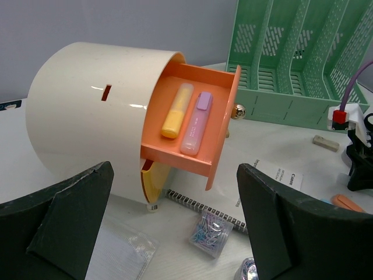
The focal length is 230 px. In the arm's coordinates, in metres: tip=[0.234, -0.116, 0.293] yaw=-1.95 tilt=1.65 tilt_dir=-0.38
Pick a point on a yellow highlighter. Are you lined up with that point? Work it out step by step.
Yellow highlighter: pixel (176, 111)
Where the gripper would land, going straight down: (173, 278)
Error right in the image ~ -0.002 m
Error up in the image ~ 0.161 m
Image right, in the arm's axes = (cos(yaw), sin(yaw)) = (cos(-1.95), sin(-1.95)) = (-0.370, -0.929)
Image up, in the arm's axes = (-sin(yaw), cos(yaw)) = (0.929, -0.370)
Move = error right * image right + error up * image up = -0.002 * (-0.370, -0.929) + 0.161 * (0.929, -0.370) = (0.150, -0.058) m
New position = tip + move = (0.234, -0.116) + (0.150, -0.058) = (0.384, -0.174) m
Distance to move = sqrt(0.150**2 + (-0.058)**2) = 0.161 m
Lined up (within 0.02 m)? 0.161 >= 0.02, so no
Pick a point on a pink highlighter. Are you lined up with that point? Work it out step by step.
Pink highlighter: pixel (196, 122)
Where the gripper would land, going straight down: (173, 278)
Error right in the image ~ 0.026 m
Error up in the image ~ 0.143 m
Image right, in the arm's axes = (cos(yaw), sin(yaw)) = (cos(-1.95), sin(-1.95)) = (-0.370, -0.929)
Image up, in the arm's axes = (-sin(yaw), cos(yaw)) = (0.929, -0.370)
Move = error right * image right + error up * image up = 0.026 * (-0.370, -0.929) + 0.143 * (0.929, -0.370) = (0.123, -0.077) m
New position = tip + move = (0.234, -0.116) + (0.123, -0.077) = (0.357, -0.193) m
Distance to move = sqrt(0.123**2 + (-0.077)**2) = 0.145 m
Lined up (within 0.02 m)? 0.145 >= 0.02, so no
